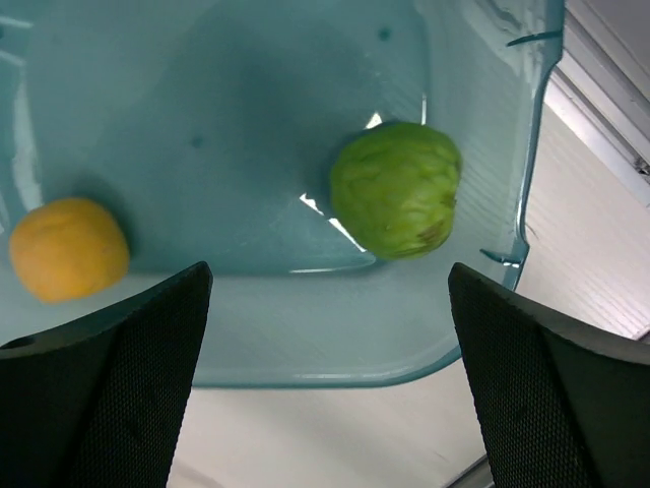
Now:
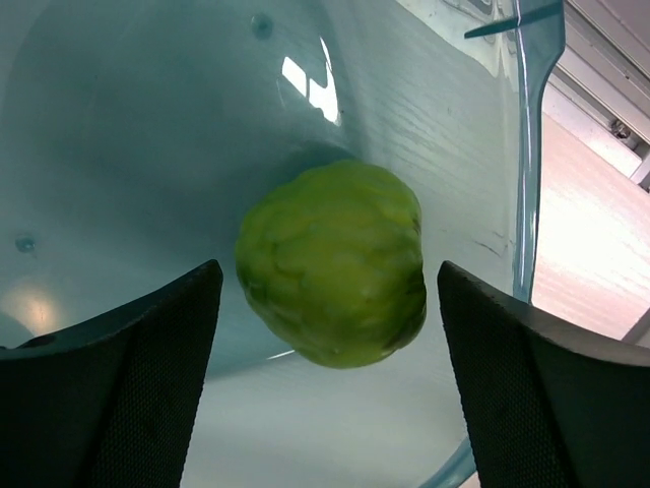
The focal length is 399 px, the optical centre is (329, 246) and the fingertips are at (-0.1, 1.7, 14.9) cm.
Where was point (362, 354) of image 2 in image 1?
[404, 234]
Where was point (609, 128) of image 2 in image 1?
[634, 164]
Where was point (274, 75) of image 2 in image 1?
[384, 67]
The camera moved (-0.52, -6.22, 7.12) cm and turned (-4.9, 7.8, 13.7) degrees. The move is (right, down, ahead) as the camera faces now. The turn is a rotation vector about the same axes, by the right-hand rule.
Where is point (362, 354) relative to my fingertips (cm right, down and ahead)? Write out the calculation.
Same point in image 1: (404, 234)
Lens distortion: small
Without the rotation = (404, 234) rotated by (4.9, -7.8, -13.7) degrees = (341, 189)
Disparity in y = 189 - 354 = -165 px
Pixels from centre = 189 - 246 = -57 px
Depth = (focal length × move down - pixels from centre × move ahead) / disparity = (399 × (-6.22) - (-57) × 7.12) / (-165) = (-2481.78 - (-405.84)) / (-165) = -2075.94 / (-165) = 12.6 cm
Right of the camera = (x - centre x) × depth / focal length = (362 - 329) × 12.6 / 399 = 1.0 cm
Down from the camera = (y - centre y) × depth / focal length = (354 - 246) × 12.6 / 399 = 3.4 cm
Offset = (right, down, depth) - fingertips = (1.0, 3.4, 12.6) - (-0.1, 1.7, 14.9) = (1.1, 1.7, -2.3) cm
Between the fingers? maybe
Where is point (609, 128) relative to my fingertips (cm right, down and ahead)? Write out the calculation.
Same point in image 1: (634, 164)
Lens distortion: small
Without the rotation = (634, 164) rotated by (4.9, -7.8, -13.7) degrees = (533, 76)
Disparity in x = 533 - 609 = -76 px
Pixels from centre = 533 - 329 = 204 px
Depth = (focal length × move right - pixels from centre × move ahead) / disparity = (399 × (-0.52) - 204 × 7.12) / (-76) = (-207.48 - 1452.48) / (-76) = -1659.96 / (-76) = 21.8 cm
Right of the camera ≈ 15.6 cm
Down from the camera ≈ -6.6 cm
Offset = (right, down, depth) - fingertips = (15.6, -6.6, 21.8) - (-0.1, 1.7, 14.9) = (15.7, -8.3, 6.9) cm
Between the fingers? no
